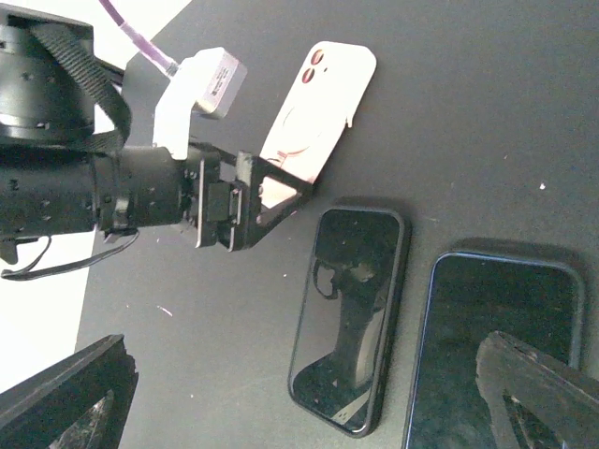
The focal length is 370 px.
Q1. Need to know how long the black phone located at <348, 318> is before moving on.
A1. 5.9 inches

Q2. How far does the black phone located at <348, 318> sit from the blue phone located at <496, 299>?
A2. 3.7 inches

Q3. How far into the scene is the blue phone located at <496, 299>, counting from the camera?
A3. 7.4 inches

